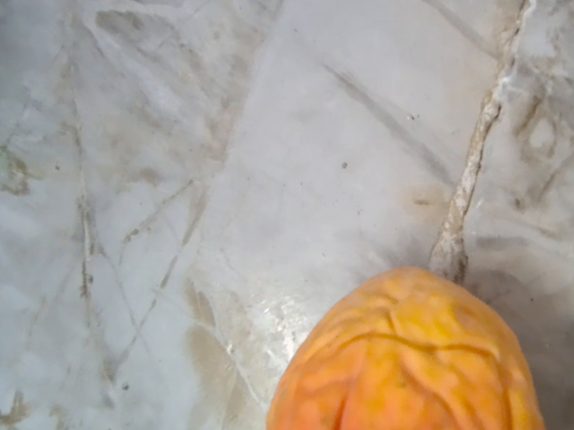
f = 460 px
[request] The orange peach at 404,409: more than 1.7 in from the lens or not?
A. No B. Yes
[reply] B.
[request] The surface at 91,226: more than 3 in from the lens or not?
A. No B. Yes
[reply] B.
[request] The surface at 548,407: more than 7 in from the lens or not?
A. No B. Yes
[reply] A.
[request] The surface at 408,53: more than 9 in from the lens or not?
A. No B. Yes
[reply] A.
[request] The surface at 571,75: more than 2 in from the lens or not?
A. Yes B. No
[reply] A.
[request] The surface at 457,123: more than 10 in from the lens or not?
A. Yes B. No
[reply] B.
